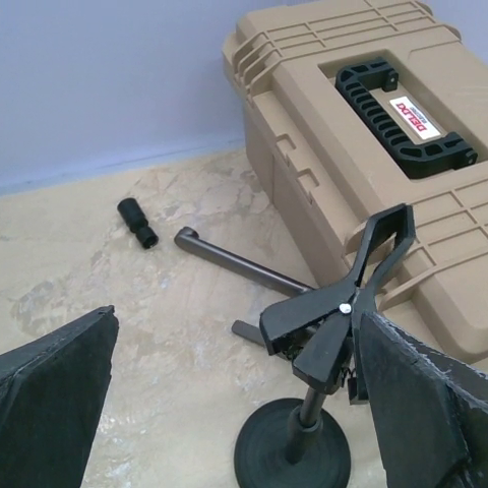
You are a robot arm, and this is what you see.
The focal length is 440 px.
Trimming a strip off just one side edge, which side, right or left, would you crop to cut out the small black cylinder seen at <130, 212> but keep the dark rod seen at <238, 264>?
left

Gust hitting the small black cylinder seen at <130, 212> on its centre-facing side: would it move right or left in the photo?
left

